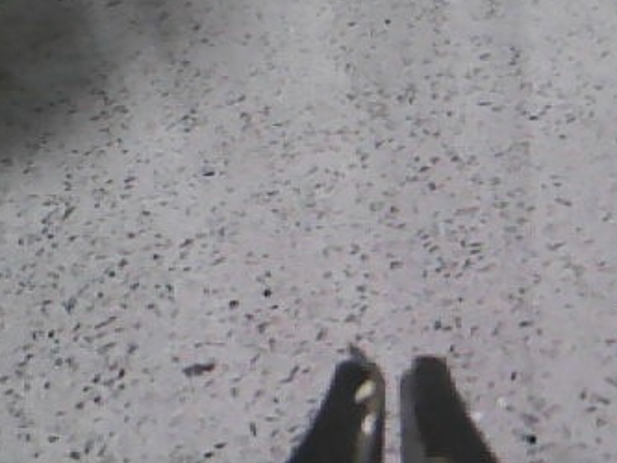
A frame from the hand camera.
The spot at (288, 434) is at a depth of 16.6 cm.
The front-to-back separation from the spot at (106, 149) back to the spot at (125, 28) is 5.5 cm.
In the depth comparison of the spot at (519, 189) and the spot at (277, 56), the closer one is the spot at (519, 189).
When the spot at (373, 326) and the spot at (112, 26) are compared by distance to the camera, the closer is the spot at (373, 326).
The segment joining the spot at (112, 26) and the spot at (288, 434) has a length of 18.6 cm.
